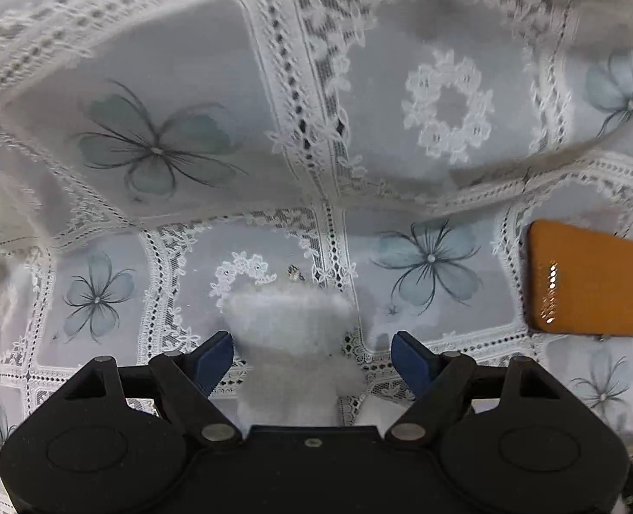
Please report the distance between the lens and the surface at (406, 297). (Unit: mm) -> 195 millimeters or so.
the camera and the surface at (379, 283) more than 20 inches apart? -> nope
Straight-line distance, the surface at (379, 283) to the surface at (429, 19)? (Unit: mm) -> They're about 153 millimeters apart.
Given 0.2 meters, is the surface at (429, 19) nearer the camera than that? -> yep
